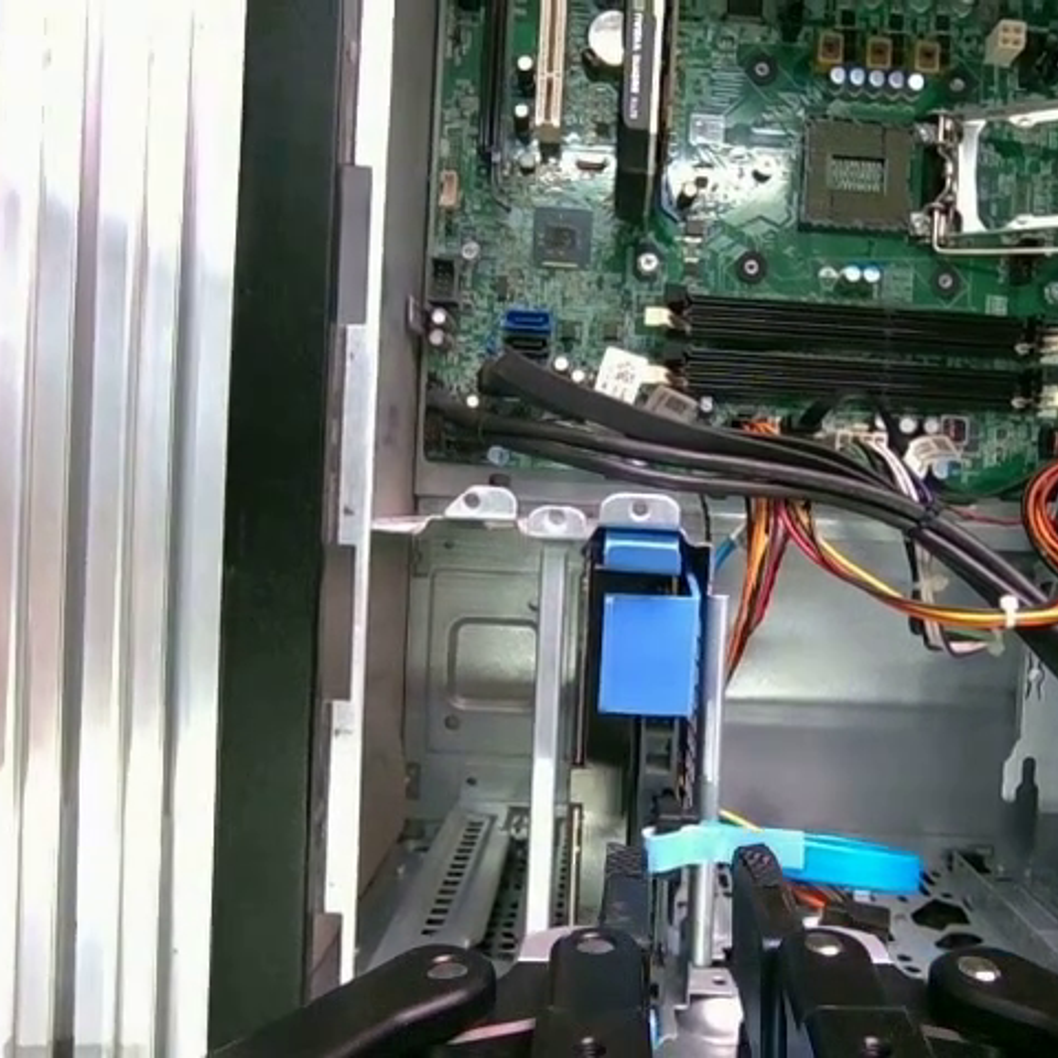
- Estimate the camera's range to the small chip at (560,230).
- about 32.3 centimetres
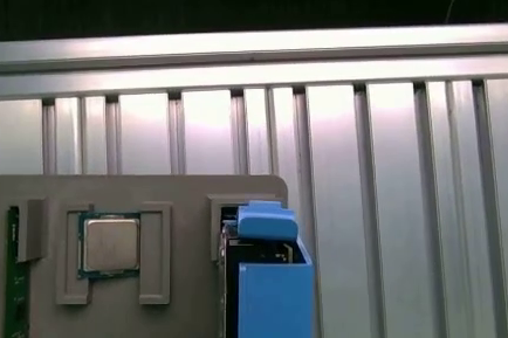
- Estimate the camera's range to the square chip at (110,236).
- about 27.2 centimetres
